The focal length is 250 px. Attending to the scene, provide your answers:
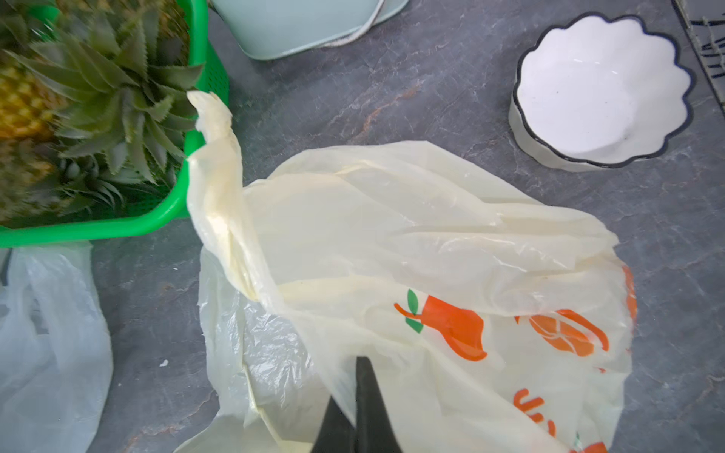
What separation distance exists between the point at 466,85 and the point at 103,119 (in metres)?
0.341

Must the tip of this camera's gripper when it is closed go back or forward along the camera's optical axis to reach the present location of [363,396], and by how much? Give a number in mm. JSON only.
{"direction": "back", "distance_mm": 23}

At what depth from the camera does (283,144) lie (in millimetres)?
322

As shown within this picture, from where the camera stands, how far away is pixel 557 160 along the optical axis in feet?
0.768

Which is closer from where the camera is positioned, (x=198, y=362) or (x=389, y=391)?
(x=389, y=391)

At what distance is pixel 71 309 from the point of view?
335 mm

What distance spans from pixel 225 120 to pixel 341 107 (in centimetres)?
22.7

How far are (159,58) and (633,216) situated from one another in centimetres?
44.9

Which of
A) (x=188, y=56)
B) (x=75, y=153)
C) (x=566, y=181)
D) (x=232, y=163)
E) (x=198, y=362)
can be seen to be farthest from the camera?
(x=198, y=362)

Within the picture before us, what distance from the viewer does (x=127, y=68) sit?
0.602ft

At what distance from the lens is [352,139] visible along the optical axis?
0.308 m

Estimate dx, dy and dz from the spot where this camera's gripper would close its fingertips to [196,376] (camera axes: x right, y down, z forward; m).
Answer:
(-0.185, 0.114, 0.200)

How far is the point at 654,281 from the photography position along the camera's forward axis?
0.775 feet

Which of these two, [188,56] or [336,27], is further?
[336,27]

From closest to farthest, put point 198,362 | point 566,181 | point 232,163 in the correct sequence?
1. point 232,163
2. point 566,181
3. point 198,362

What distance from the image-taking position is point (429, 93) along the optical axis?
0.987ft

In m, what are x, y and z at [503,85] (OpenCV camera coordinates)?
(0.169, -0.148, 0.287)

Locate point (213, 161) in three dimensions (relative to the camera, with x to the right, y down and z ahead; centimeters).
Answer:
(-5.7, -2.4, 10.2)

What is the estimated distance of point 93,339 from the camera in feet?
1.061

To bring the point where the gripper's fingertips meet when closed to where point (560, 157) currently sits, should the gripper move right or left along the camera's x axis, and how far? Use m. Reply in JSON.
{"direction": "right", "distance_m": 0.182}

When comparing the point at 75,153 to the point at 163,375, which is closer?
the point at 75,153

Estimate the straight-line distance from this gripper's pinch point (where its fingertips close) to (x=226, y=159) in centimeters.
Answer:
9.4

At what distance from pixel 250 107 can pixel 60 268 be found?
335 mm

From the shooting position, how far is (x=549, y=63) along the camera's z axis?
26.0 cm

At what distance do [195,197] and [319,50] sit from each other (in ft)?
1.033

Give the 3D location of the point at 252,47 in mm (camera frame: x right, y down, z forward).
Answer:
(-124, -201, 307)

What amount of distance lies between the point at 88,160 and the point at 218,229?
0.293 metres
